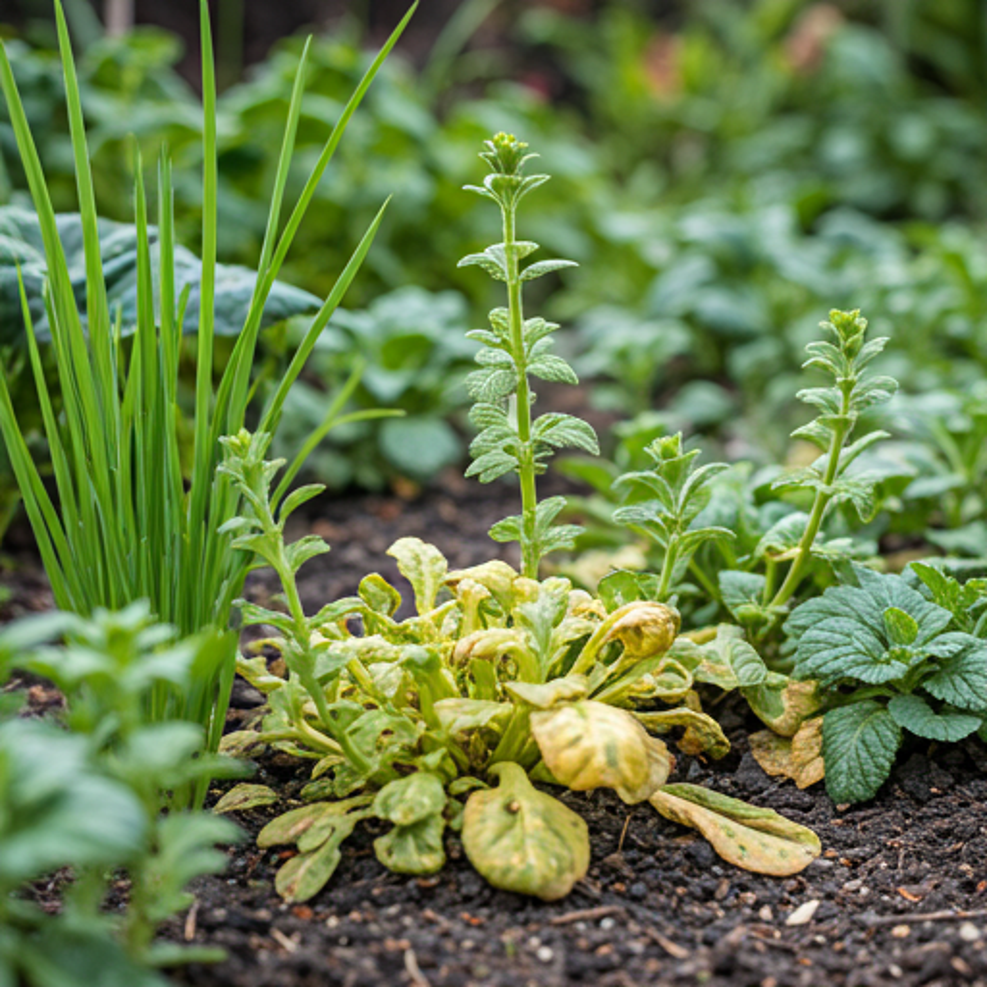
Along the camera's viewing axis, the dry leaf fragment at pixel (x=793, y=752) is 26.5 in out.
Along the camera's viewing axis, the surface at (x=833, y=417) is 25.0 in out.
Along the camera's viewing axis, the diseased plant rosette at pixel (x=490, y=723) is 24.2 in out.
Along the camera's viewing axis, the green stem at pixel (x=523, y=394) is 24.8 in out.
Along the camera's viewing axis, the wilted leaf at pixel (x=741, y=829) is 24.6 in out.
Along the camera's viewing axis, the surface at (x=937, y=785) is 26.1 in out.
